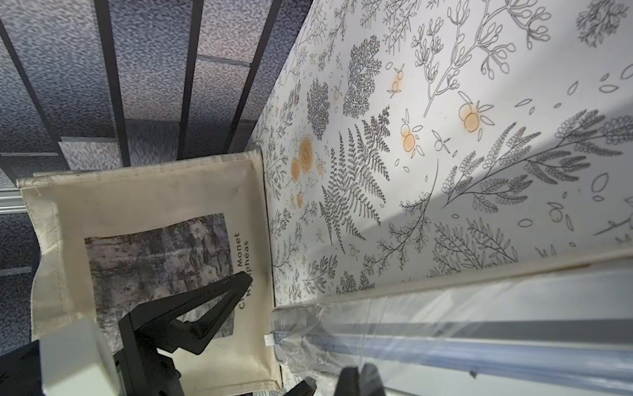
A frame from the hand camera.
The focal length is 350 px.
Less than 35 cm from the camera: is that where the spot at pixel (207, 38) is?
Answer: No
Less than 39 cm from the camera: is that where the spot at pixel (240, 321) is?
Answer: No
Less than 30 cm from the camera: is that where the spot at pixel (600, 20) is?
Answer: Yes
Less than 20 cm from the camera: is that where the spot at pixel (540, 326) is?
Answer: Yes
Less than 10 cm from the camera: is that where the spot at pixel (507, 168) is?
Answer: No
